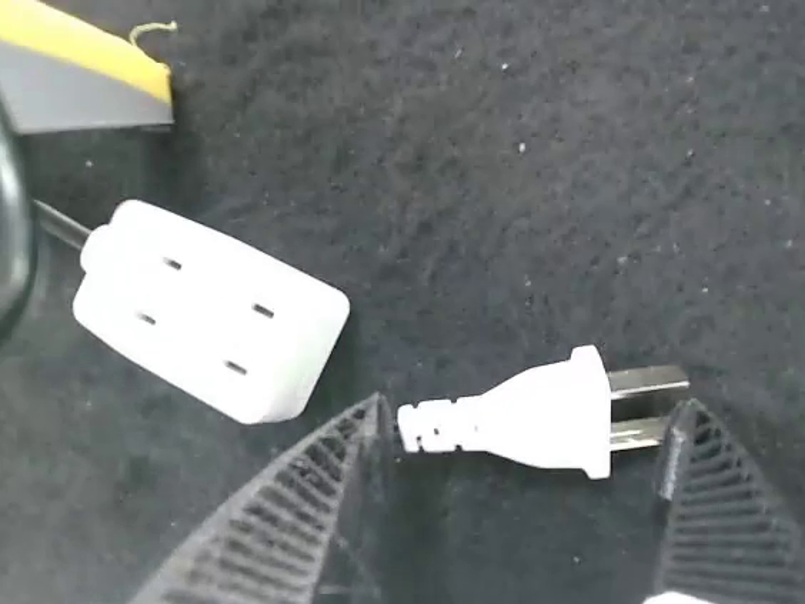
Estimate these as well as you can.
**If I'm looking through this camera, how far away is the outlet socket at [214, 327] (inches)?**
It's roughly 4.8 inches from the lens.

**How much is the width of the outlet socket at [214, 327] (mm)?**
The outlet socket at [214, 327]: about 30 millimetres.

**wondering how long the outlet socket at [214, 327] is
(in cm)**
5.3 centimetres end to end.

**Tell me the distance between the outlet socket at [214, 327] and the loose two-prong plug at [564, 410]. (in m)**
About 0.067 metres apart.

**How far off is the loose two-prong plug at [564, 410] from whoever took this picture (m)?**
Looks like 0.118 metres.

